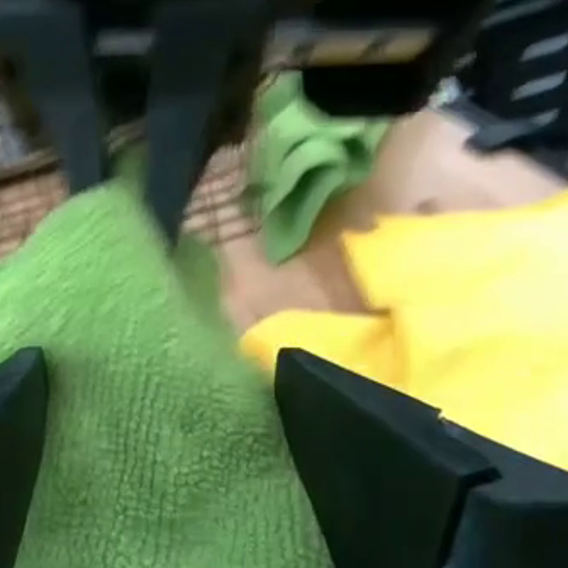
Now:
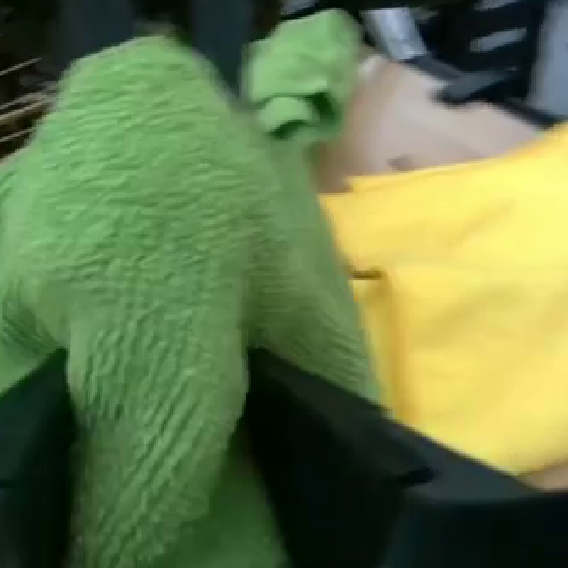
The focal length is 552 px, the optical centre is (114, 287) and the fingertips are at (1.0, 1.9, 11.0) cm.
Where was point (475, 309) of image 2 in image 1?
[478, 351]
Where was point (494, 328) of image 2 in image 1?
[495, 368]
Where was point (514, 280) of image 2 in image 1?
[514, 328]
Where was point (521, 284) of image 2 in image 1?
[521, 331]
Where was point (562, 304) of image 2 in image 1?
[560, 351]
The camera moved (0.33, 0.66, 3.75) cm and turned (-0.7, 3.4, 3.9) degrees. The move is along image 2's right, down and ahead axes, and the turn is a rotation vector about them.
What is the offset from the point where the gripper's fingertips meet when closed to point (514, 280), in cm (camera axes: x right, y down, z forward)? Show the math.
Match in image 1: (514, 328)
Lens distortion: small
Corrected for the turn = (514, 328) rotated by (0.7, -3.4, -3.9) degrees = (467, 295)
Shift in x = 467 - 514 = -47 px
Pixels from centre = 467 - 114 = 353 px
Depth = (focal length * move right - pixels from centre * move ahead) / shift = (552 * 0.33 - 353 * 3.75) / (-47) = (182.16 - 1323.75) / (-47) = -1141.59 / (-47) = 24.3 cm
Right of the camera: about 17.9 cm
Down from the camera: about -0.3 cm
From the fingertips = (right, down, depth) - fingertips = (17.9, -0.3, 24.3) - (1.0, 1.9, 11.0) = (16.9, -2.2, 13.3) cm
Between the fingers? no
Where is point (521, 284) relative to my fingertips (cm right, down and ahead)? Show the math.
Match in image 1: (521, 331)
Lens distortion: small
Corrected for the turn = (521, 331) rotated by (0.7, -3.4, -3.9) degrees = (474, 297)
Shift in x = 474 - 521 = -47 px
Pixels from centre = 474 - 114 = 360 px
Depth = (focal length * move right - pixels from centre * move ahead) / shift = (552 * 0.33 - 360 * 3.75) / (-47) = (182.16 - 1350) / (-47) = -1167.84 / (-47) = 24.8 cm
Right of the camera: about 18.5 cm
Down from the camera: about -0.1 cm
From the fingertips = (right, down, depth) - fingertips = (18.5, -0.1, 24.8) - (1.0, 1.9, 11.0) = (17.5, -2.0, 13.8) cm
Between the fingers? no
